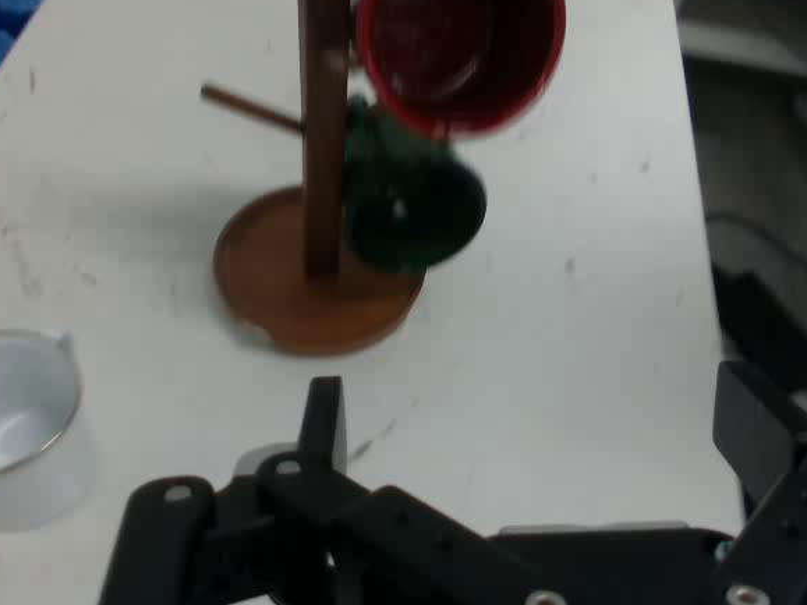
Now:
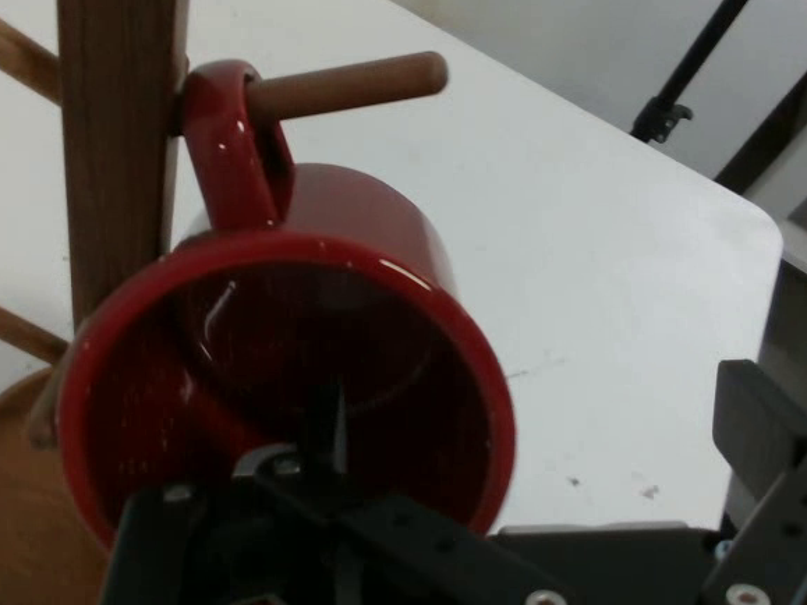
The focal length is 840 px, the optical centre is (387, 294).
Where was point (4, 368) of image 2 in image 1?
[204, 231]
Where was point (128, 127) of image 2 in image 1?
out of view
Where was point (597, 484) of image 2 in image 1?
[599, 183]
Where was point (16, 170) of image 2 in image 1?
[139, 125]
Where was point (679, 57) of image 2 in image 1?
out of view
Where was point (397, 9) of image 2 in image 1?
out of view
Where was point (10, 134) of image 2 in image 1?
[122, 105]
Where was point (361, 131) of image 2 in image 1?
hidden
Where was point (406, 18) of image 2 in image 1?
out of view
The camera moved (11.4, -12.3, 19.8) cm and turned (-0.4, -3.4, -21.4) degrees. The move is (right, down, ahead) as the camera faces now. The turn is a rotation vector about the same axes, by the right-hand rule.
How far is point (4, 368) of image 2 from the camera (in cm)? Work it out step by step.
In image 1: (204, 231)
Lens distortion: small
With the camera's turn undone = (204, 231) rotated by (0.4, 3.4, 21.4) degrees = (291, 173)
Parallax in x = 291 - 4 = 287 px
Pixels from centre = 291 - 387 = -96 px
Depth = (focal length * move right - pixels from centre * move ahead) / parallax = (840 * 11.4 - (-96) * 19.8) / 287 = (9576 - (-1900.8)) / 287 = 11476.8 / 287 = 40.0 cm
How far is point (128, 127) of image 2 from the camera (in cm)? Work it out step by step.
In image 1: out of view, so can't triangulate
Depth: about 18.2 cm
